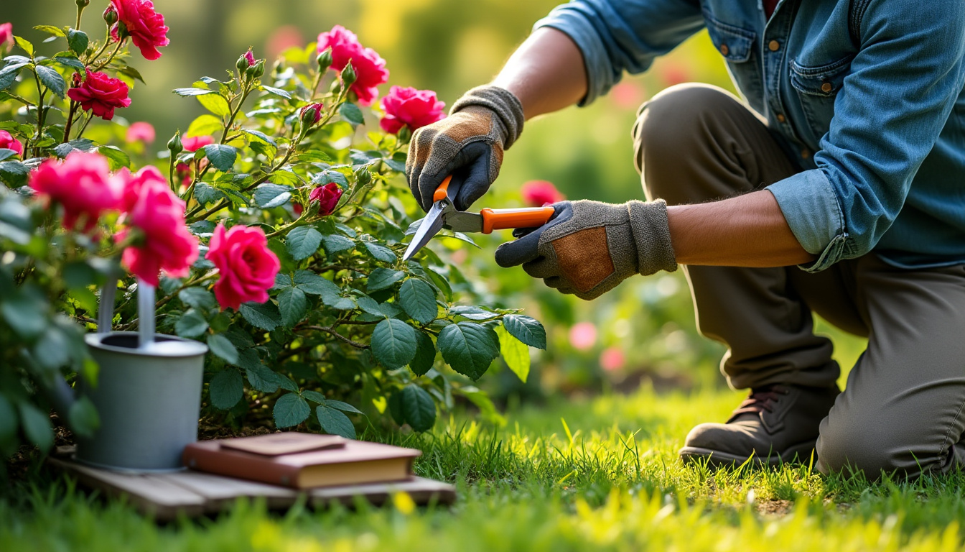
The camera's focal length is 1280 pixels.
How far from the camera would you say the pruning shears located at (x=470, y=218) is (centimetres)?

Roughly 148.3cm.

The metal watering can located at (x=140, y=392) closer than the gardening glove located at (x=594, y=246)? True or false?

True.

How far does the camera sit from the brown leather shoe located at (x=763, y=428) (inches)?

Roughly 66.7in.

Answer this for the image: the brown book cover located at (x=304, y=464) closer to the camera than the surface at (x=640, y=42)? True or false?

True.

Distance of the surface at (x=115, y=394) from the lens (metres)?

Roughly 1.260m.

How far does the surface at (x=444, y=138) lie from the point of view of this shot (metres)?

Roughly 1.541m.

